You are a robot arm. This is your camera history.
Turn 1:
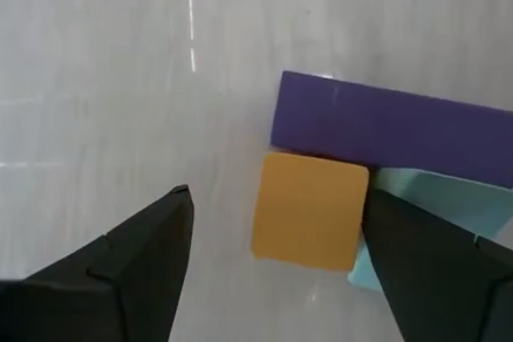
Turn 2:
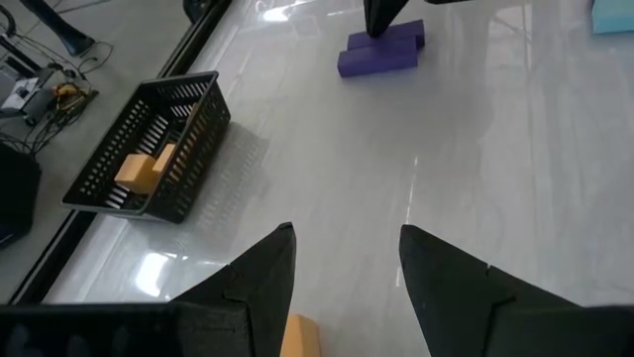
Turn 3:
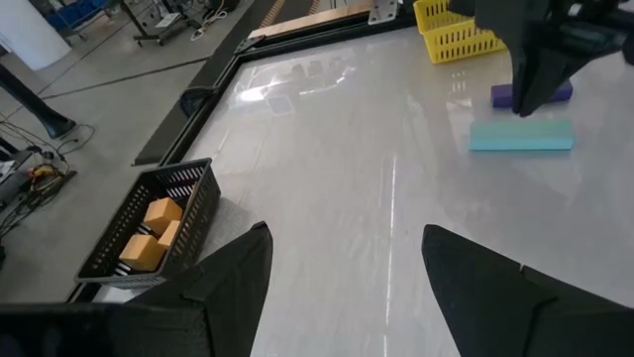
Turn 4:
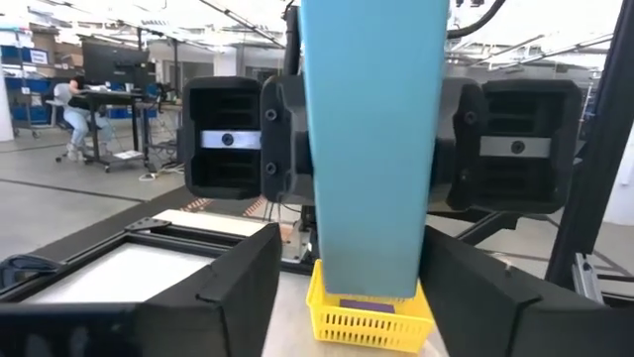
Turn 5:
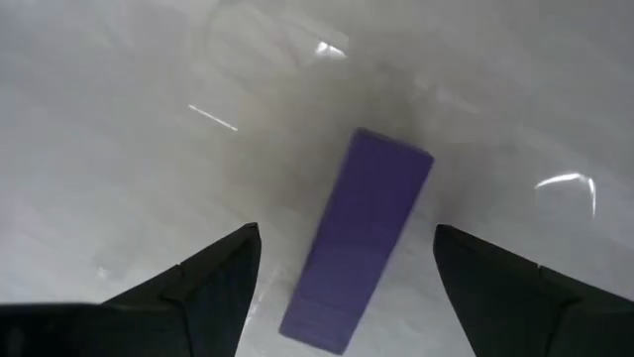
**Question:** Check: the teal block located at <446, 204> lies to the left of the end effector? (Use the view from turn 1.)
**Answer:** nope

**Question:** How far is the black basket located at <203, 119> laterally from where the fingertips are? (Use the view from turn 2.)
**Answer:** 12.0 centimetres to the left

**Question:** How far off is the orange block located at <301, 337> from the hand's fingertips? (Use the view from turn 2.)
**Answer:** roughly 10.1 centimetres

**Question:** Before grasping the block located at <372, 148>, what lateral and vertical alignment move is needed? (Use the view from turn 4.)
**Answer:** 0.3 centimetres to the right, then 3.5 centimetres up

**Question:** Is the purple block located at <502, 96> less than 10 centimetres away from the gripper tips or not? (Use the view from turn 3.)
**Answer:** nope

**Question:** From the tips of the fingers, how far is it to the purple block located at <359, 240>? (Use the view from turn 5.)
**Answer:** roughly 0.6 centimetres

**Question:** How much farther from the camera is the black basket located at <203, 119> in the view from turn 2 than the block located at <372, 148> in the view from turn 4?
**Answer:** 21.8 centimetres

